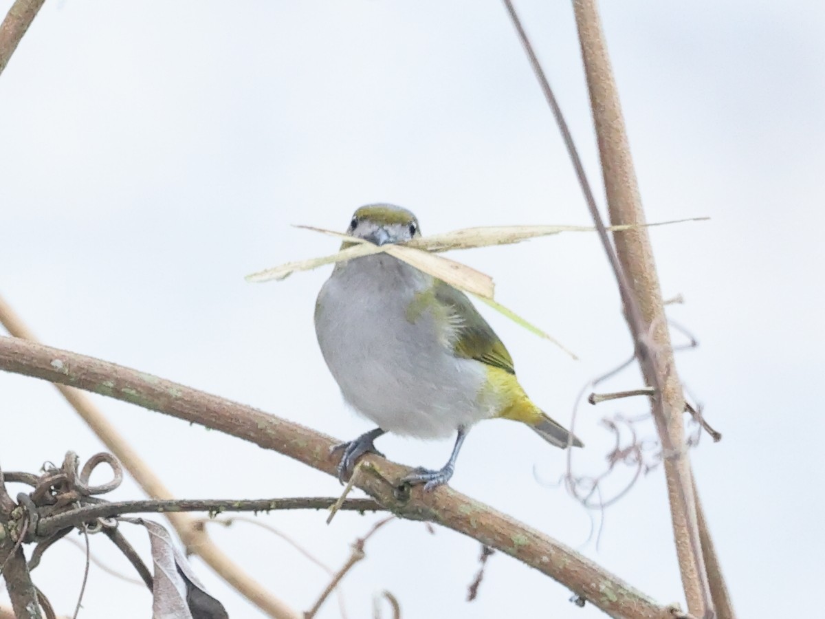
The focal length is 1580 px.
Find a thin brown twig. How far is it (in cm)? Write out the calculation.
Pixel: (193, 507)
Endpoints: (40, 521), (381, 507)
Size in pixels = √((381 - 40)² + (521 - 507)²) = 341 px
True size ≈ 8.7 cm
Depth = focal length × true size / size in pixels = 1580 × 8.7 / 341 = 40.3 cm
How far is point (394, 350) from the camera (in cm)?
56.4
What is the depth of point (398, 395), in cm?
56.2
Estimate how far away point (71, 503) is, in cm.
41.7
